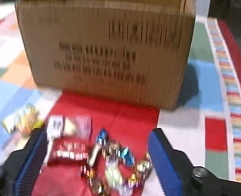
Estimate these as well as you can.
[INFO] the open cardboard box seen at (107, 41) depth estimate (millimeters): 231
[INFO] depth of the spot at (174, 38) (millimeters): 209
[INFO] depth at the spot at (104, 140) (millimeters): 247
[INFO] far object the spot at (221, 151) vs the spot at (21, 99): spot at (21, 99)
[INFO] spatial distance the open cardboard box seen at (107, 41) to the spot at (104, 140) (millimeters): 120
[INFO] spatial distance the spot at (117, 57) to the spot at (221, 151) (millimeters): 187
[INFO] distance the spot at (21, 99) to the spot at (34, 20) (millimeters): 138
[INFO] the spot at (155, 54) range from camera (millimeters): 229
